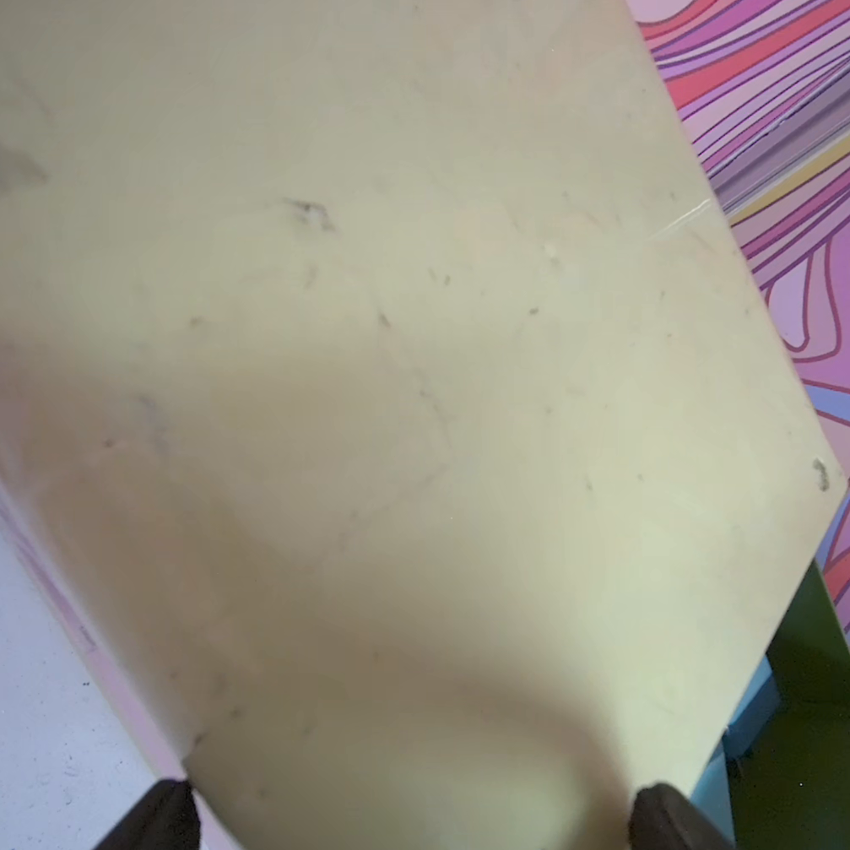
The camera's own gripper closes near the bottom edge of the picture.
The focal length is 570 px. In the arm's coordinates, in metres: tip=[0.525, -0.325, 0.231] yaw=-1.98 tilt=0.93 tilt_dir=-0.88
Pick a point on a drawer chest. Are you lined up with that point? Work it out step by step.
Drawer chest: at (360, 392)
Spot straight below the gripper: (427, 816)
Offset right in the picture ≈ -0.022 m
Offset up in the picture ≈ 0.063 m
Picture right, in the arm's axes = (cos(yaw), sin(yaw)) = (cos(-1.98), sin(-1.98)) = (-0.398, -0.917)
Picture up, in the arm's axes = (-sin(yaw), cos(yaw)) = (0.917, -0.398)
Move = offset right * picture right + offset up * picture up = -0.022 * (-0.398, -0.917) + 0.063 * (0.917, -0.398) = (0.067, -0.005) m
New position = tip + move = (0.525, -0.325) + (0.067, -0.005) = (0.592, -0.330) m
Length of the move = sqrt(0.067^2 + (-0.005)^2) = 0.067 m
Lined up (within 0.02 m)? 0.067 >= 0.02, so no
